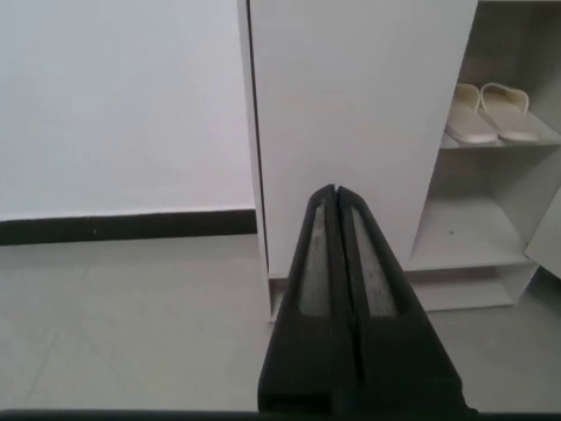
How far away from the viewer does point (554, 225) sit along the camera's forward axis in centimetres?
60.8

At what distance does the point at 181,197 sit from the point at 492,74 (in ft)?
2.317

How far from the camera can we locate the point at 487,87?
65.7cm

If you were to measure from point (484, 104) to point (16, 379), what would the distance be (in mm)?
970

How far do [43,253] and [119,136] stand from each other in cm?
35.3

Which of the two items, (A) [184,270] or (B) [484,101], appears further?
(A) [184,270]

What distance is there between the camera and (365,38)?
0.425 meters

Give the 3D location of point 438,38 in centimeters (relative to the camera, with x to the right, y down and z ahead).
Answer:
(18.3, -20.0, 42.8)

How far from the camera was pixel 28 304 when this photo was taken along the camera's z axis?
0.809m

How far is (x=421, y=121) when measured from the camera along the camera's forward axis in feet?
1.614

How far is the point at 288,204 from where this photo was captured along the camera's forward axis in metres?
0.559

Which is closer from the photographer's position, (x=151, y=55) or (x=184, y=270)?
(x=151, y=55)

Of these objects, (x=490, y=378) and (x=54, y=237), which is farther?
(x=54, y=237)

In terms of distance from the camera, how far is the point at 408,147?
0.516 meters

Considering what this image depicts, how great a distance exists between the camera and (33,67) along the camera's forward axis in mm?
703

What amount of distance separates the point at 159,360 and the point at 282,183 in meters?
0.432

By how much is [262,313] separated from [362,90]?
49.6 cm

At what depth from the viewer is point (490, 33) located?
0.687 meters

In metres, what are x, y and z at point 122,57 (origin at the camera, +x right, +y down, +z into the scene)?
(-0.283, -0.273, 0.698)

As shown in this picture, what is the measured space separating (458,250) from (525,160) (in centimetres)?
21.4

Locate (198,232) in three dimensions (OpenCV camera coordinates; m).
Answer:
(-0.195, 0.051, 0.916)
